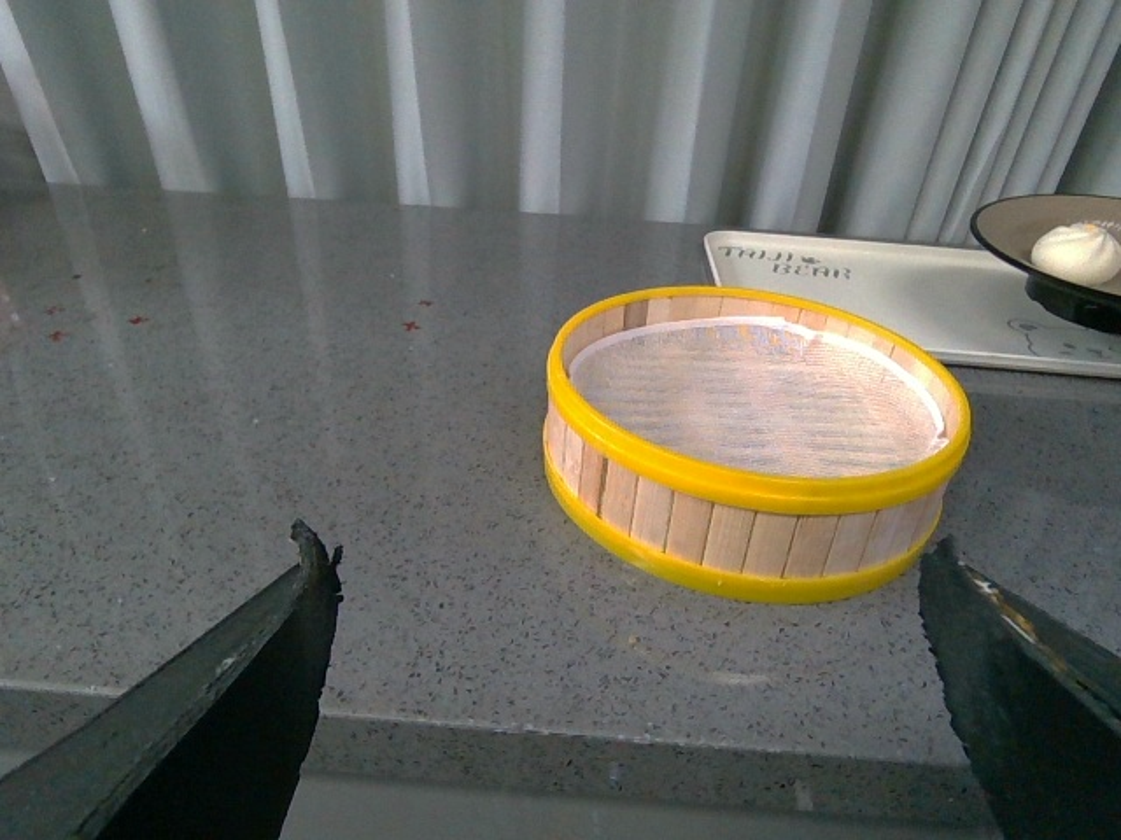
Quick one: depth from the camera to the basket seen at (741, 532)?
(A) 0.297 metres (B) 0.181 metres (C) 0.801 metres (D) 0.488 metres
A
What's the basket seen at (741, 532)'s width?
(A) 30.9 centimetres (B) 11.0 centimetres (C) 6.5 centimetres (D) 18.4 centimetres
D
